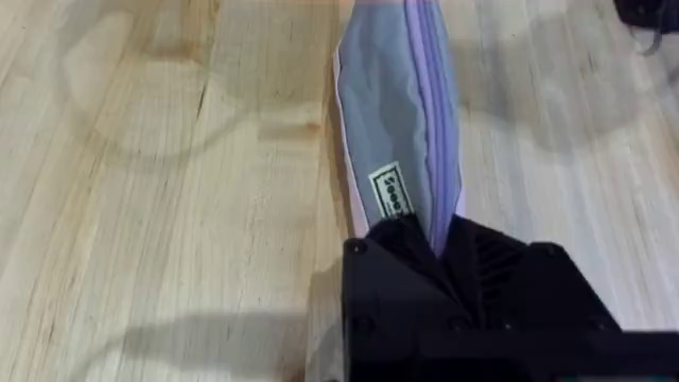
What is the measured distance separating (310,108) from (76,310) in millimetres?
201

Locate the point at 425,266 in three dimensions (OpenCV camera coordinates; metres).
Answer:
(0.038, 0.030, 0.163)

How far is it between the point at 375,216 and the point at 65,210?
0.651 feet

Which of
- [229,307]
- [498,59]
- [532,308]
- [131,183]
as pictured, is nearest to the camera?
[532,308]

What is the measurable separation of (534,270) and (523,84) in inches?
9.47

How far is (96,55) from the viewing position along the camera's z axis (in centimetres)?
29.3

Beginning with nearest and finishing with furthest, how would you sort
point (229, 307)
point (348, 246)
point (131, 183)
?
point (348, 246), point (229, 307), point (131, 183)

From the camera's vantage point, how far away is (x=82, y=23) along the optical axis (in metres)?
0.302

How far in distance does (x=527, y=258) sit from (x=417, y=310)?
0.057 m

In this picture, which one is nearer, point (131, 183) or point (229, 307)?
point (229, 307)

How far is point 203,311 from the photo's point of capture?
0.768 ft

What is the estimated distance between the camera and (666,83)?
1.174 feet

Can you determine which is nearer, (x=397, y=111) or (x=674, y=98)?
(x=397, y=111)

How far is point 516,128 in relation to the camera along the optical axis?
12.46 inches

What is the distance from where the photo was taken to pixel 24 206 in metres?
0.244

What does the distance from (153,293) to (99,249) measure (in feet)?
0.147

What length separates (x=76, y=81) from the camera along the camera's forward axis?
0.927 ft

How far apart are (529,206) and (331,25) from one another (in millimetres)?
219

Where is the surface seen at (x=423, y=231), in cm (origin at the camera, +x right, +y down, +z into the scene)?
(4.1, 1.7, 17.9)

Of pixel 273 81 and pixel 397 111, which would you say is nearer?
pixel 397 111

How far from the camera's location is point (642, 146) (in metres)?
0.326

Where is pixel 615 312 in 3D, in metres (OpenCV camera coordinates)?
(0.193, 0.081, 0.267)

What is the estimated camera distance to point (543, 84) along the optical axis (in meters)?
0.338
